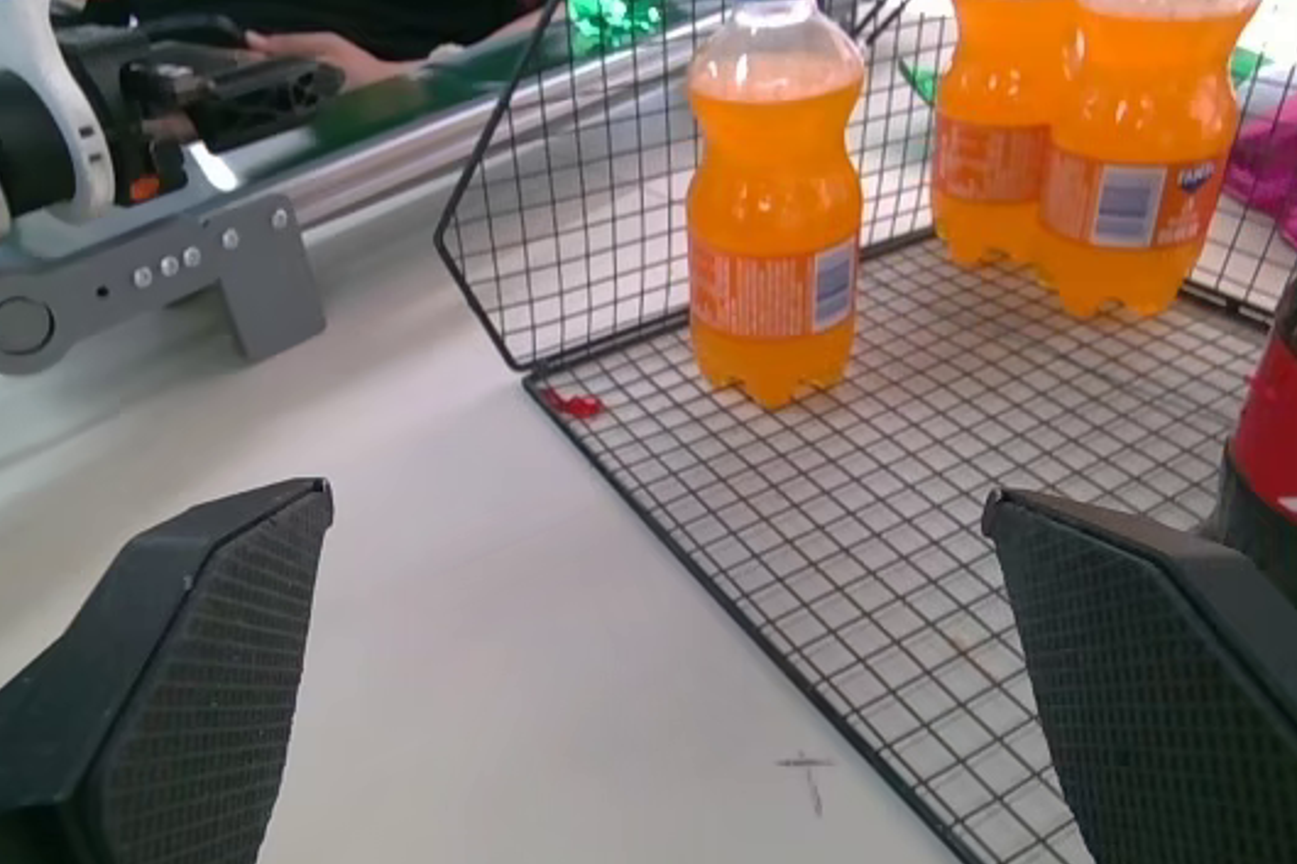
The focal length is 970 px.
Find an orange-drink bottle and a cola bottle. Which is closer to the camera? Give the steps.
Orange-drink bottle: pixel (776, 79), depth ≈ 30.0 cm
Cola bottle: pixel (1293, 507), depth ≈ 20.5 cm
Depths: 20.5 < 30.0
Answer: cola bottle
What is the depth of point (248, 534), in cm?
8.1
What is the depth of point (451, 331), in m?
0.43
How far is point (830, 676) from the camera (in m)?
0.26
